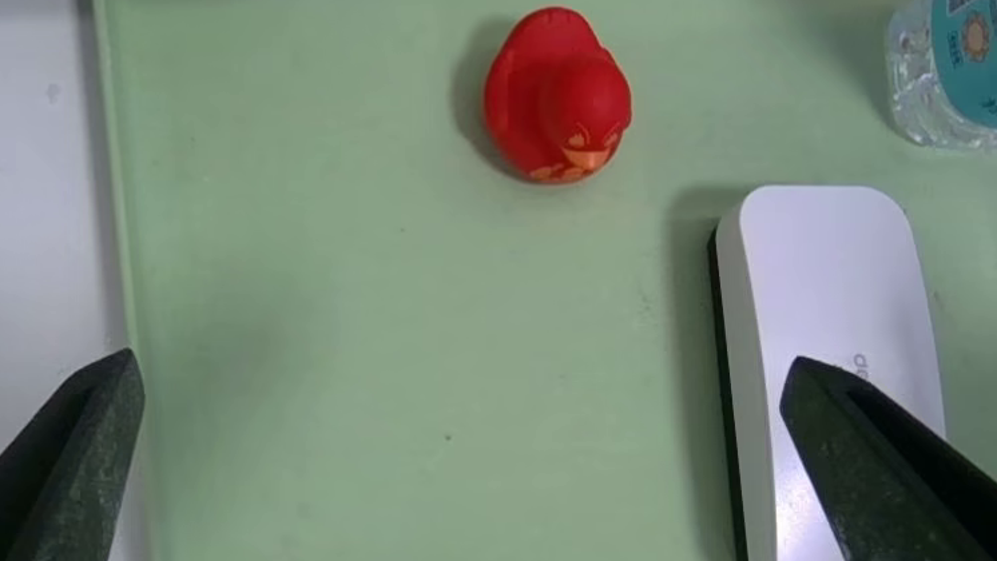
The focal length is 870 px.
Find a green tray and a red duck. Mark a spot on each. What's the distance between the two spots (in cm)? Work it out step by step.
Green tray: pixel (439, 526), depth ≈ 25.6 cm
Red duck: pixel (557, 95), depth ≈ 23.8 cm
Offset across the image ≈ 12.6 cm
Depth offset = 25.6 - 23.8 = 1.8 cm
Distance = √(offset across the image² + depth offset²) = √(12.6² + 1.8²) = 12.7 cm
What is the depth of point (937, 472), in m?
0.094
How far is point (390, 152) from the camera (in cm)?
26.5
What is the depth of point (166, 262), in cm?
24.8
